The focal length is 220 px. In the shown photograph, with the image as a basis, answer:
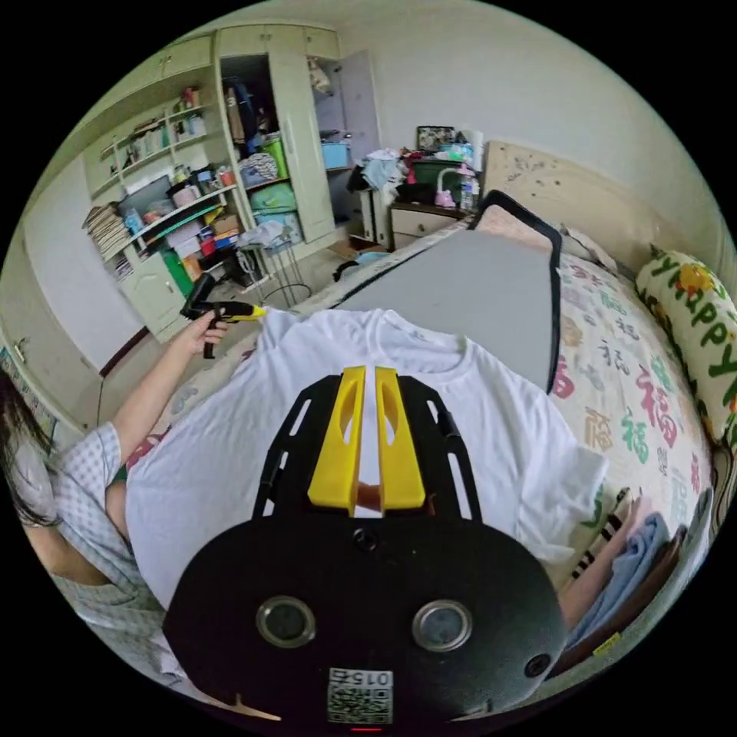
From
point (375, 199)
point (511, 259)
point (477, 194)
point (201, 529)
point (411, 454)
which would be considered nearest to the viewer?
point (411, 454)

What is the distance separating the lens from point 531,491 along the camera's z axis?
22.5cm

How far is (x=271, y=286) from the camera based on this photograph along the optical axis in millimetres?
1784

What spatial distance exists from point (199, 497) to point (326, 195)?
2.60 metres

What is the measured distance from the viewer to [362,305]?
1.668 ft

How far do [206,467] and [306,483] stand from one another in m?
0.33

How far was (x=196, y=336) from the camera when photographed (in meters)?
0.37

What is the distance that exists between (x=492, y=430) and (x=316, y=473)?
0.30 meters

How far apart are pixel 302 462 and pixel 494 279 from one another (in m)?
0.73

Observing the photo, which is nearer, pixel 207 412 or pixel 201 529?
pixel 201 529

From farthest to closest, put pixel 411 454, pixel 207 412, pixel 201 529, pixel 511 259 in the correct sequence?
1. pixel 511 259
2. pixel 207 412
3. pixel 201 529
4. pixel 411 454

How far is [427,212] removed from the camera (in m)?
1.28

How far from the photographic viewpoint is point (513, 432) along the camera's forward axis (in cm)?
27.4

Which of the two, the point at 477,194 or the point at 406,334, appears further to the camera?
the point at 477,194

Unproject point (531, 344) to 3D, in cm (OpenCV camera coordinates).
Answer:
(35.4, -6.5, 38.9)

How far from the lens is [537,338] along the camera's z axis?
0.40 m

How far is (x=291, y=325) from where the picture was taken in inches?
18.02

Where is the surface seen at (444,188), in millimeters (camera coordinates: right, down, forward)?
(574, -1393, 1211)

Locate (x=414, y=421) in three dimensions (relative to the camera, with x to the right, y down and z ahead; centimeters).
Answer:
(1.9, 1.9, 8.4)

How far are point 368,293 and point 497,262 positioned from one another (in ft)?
1.78

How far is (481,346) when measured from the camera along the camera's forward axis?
392mm

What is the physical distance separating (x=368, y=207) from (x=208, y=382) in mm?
1969

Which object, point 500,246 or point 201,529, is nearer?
point 201,529
